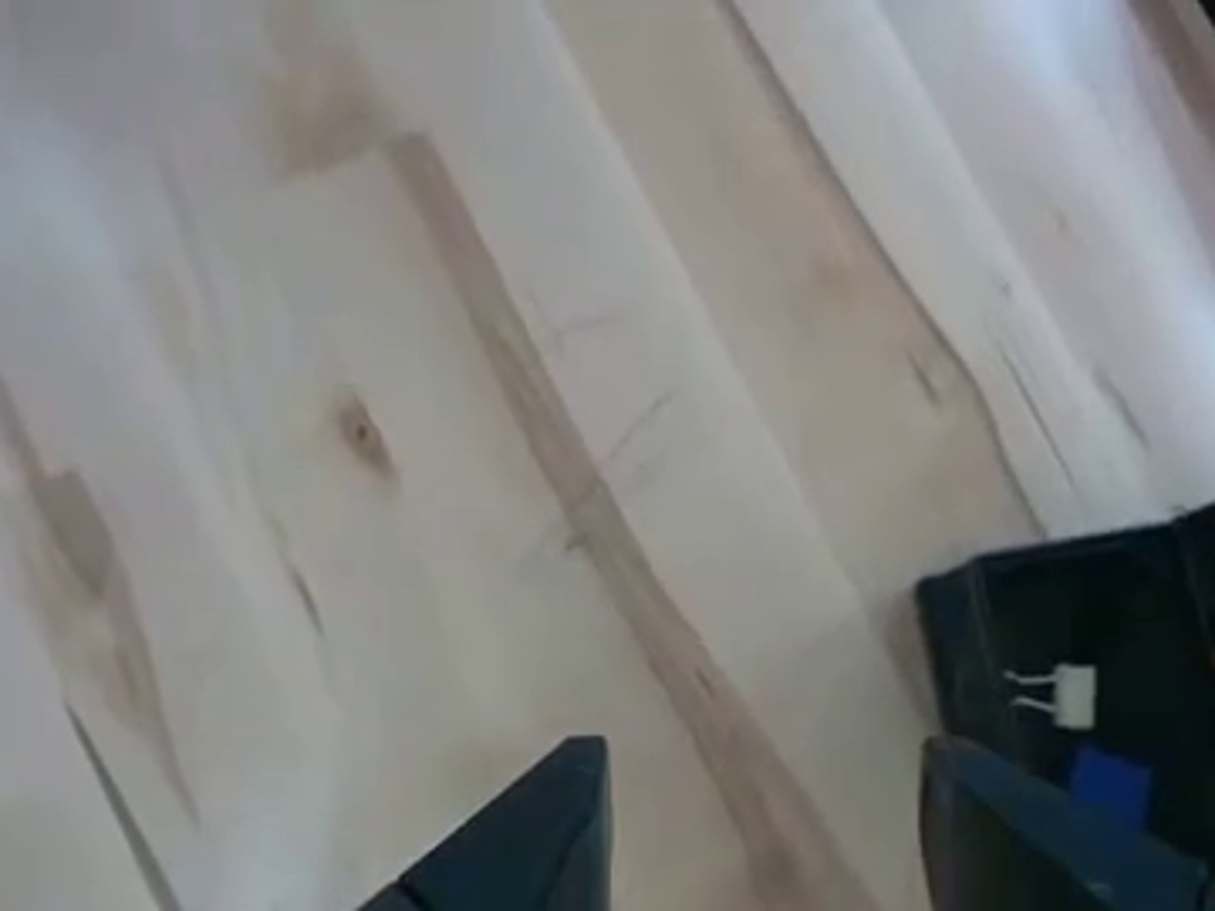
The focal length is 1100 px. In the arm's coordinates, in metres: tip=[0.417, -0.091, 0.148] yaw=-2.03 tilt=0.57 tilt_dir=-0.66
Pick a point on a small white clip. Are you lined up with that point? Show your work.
Small white clip: pixel (1058, 696)
Spot straight below the gripper: (646, 803)
Offset right in the picture: about 0.103 m
Offset up in the picture: about 0.027 m
Picture right, in the arm's axes = (cos(yaw), sin(yaw)) = (cos(-2.03), sin(-2.03)) = (-0.443, -0.896)
Picture up, in the arm's axes = (-sin(yaw), cos(yaw)) = (0.896, -0.443)
Move = offset right * picture right + offset up * picture up = 0.103 * (-0.443, -0.896) + 0.027 * (0.896, -0.443) = (-0.021, -0.104) m
Goal = tip + move = (0.417, -0.091) + (-0.021, -0.104) = (0.396, -0.195) m
Length of the move = sqrt((-0.021)^2 + (-0.104)^2) = 0.106 m
Lined up (within 0.02 m)? 0.106 >= 0.02, so no
